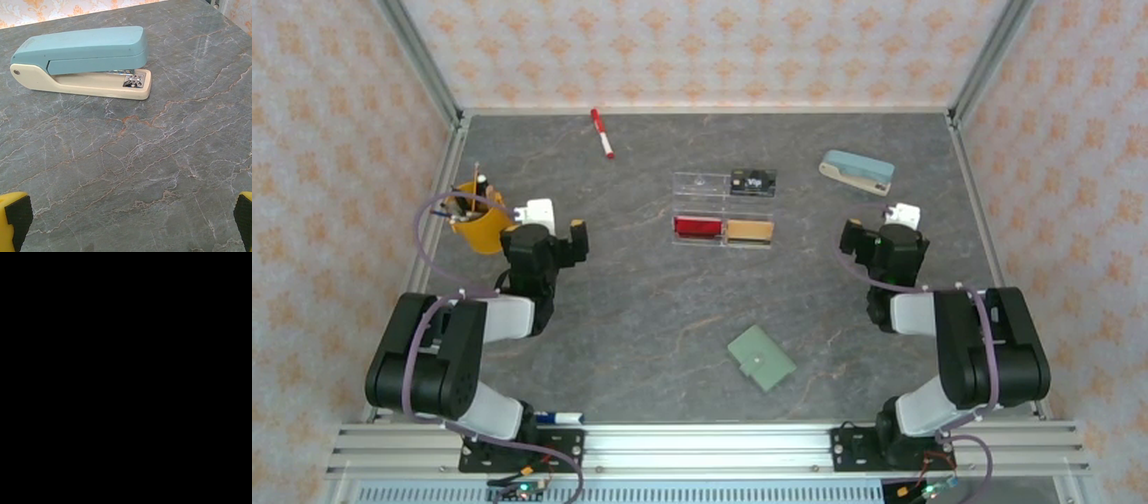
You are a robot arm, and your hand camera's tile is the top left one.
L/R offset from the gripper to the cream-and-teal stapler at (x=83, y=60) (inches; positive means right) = -1.9
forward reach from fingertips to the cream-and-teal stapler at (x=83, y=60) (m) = 0.137
